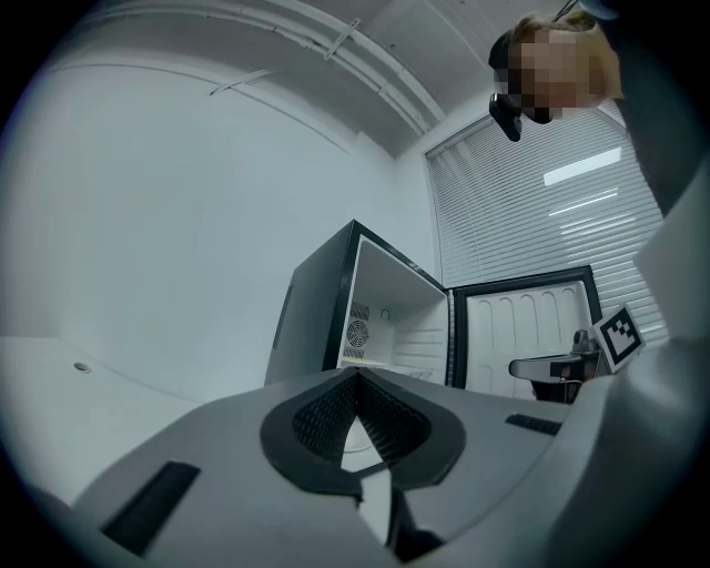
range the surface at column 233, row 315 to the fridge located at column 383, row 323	0.49 meters.
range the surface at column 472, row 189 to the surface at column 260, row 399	1.01 meters.
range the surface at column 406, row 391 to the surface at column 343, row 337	0.17 meters.
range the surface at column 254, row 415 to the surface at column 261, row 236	0.60 meters.
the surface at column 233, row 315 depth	0.43 meters.
